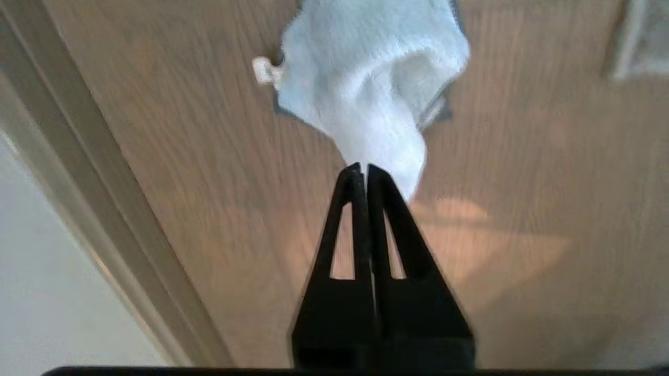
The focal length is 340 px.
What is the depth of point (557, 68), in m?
0.235
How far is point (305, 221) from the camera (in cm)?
33.8
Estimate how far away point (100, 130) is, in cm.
28.6
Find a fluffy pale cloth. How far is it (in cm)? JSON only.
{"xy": [377, 51], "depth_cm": 16.7}
